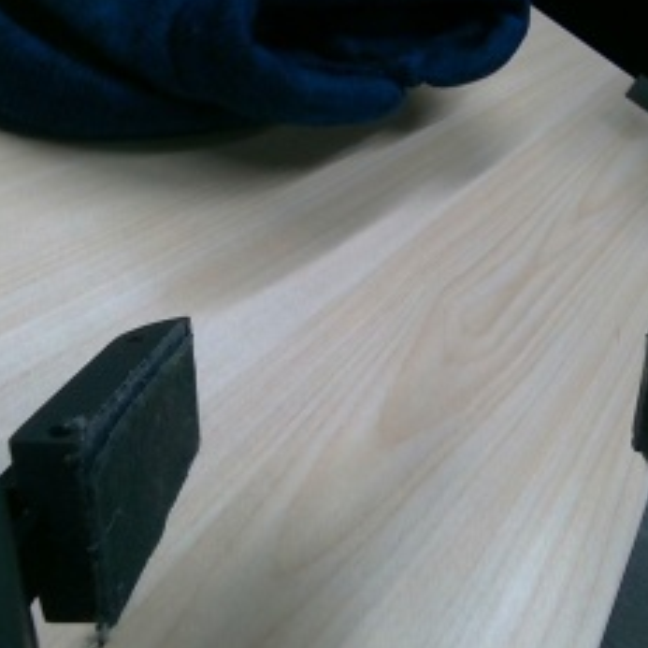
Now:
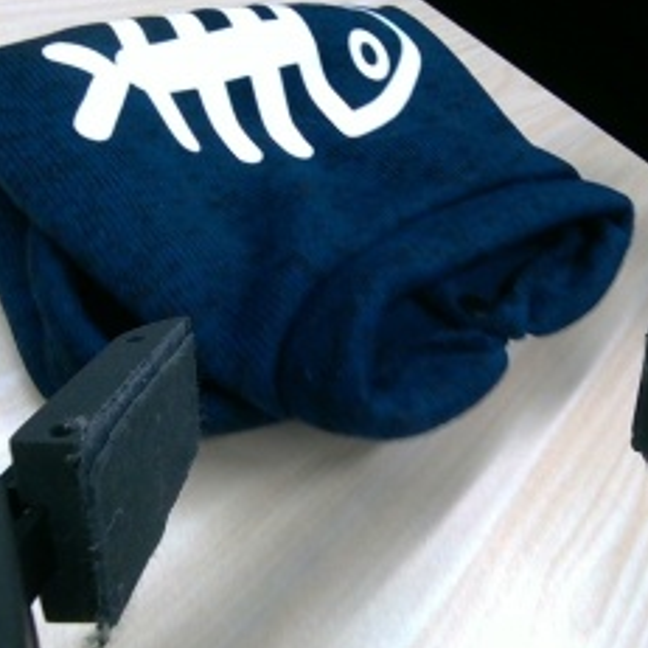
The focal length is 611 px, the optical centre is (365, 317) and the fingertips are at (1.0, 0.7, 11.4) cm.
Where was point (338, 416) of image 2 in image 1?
[224, 69]
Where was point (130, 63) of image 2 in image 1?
out of view
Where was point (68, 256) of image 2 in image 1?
out of view
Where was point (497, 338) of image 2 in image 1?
[394, 82]
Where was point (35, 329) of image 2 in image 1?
out of view
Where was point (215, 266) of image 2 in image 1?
out of view
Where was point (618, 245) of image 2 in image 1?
[514, 30]
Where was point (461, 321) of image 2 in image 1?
[354, 61]
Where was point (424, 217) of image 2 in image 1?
out of view
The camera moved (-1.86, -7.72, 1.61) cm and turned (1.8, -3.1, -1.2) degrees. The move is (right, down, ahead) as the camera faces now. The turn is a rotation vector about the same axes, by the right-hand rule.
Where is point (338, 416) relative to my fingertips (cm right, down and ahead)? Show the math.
Match in image 1: (224, 69)
Lens distortion: small
With the camera's turn undone = (224, 69) rotated by (-1.8, 3.1, 1.2) degrees = (265, 91)
Disparity in y = 91 − 416 = -325 px
Pixels from centre = 91 − 317 = -226 px
Depth = (focal length × move down − pixels from centre × move ahead) / disparity = (611 × (-7.72) − (-226) × 1.61) / (-325) = (-4716.92 − (-363.86)) / (-325) = -4353.06 / (-325) = 13.4 cm
Right of the camera = (x − centre x) × depth / focal length = (338 − 365) × 13.4 / 611 = -0.6 cm
Down from the camera = (y − centre y) × depth / focal length = (416 − 317) × 13.4 / 611 = 2.2 cm
From the fingertips = (right, down, depth) − fingertips = (-0.6, 2.2, 13.4) − (1.0, 0.7, 11.4) = (-1.6, 1.5, 2.0) cm
Would closing now pinch that exact spot? no
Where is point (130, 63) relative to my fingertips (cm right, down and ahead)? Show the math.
Match in image 1: out of view, so can't triangulate
Depth ≈ 18.0 cm
Right of the camera = (x − centre x) × depth / focal length = (130 − 365) × 18.0 / 611 = -6.9 cm
Down from the camera = (y − centre y) × depth / focal length = (63 − 317) × 18.0 / 611 = -7.5 cm
From the fingertips = (right, down, depth) − fingertips = (-6.9, -7.5, 18.0) − (1.0, 0.7, 11.4) = (-7.9, -8.2, 6.6) cm
Would closing now pinch that exact spot? no
